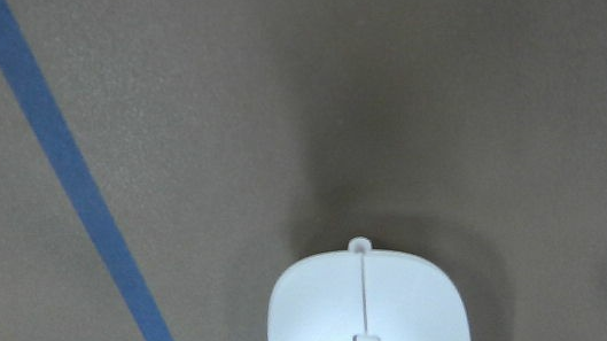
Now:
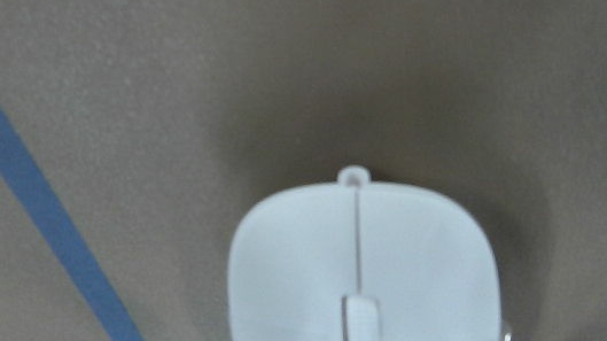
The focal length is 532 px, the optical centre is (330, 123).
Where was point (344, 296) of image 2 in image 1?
[355, 336]
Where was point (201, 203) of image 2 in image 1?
[246, 264]
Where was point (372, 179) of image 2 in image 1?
[373, 247]
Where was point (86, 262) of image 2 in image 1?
[154, 310]
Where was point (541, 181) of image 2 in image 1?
[498, 246]
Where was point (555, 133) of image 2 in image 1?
[505, 211]
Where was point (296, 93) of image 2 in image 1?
[318, 185]
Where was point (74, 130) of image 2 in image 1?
[156, 211]
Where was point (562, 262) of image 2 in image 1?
[522, 306]
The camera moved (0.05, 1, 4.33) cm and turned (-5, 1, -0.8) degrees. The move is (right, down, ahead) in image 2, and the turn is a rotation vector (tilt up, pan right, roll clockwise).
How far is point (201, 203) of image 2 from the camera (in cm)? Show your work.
Match in image 1: (246, 264)
Lens distortion: small
With the camera's turn undone = (246, 264) rotated by (5, -1, 0.8) degrees = (237, 214)
Parallax in x = 237 - 201 = 36 px
Pixels from centre = 237 - 330 = -93 px
Depth = (focal length * move right - pixels from centre * move ahead) / parallax = (532 * 0.05 - (-93) * 4.33) / 36 = (26.6 - (-402.69)) / 36 = 429.29 / 36 = 11.9 cm
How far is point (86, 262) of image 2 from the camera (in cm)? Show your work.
Match in image 1: (154, 310)
Lens distortion: small
With the camera's turn undone = (154, 310) rotated by (5, -1, 0.8) degrees = (146, 258)
Parallax in x = 146 - 86 = 60 px
Pixels from centre = 146 - 330 = -184 px
Depth = (focal length * move right - pixels from centre * move ahead) / parallax = (532 * 0.05 - (-184) * 4.33) / 60 = (26.6 - (-796.72)) / 60 = 823.32 / 60 = 13.7 cm
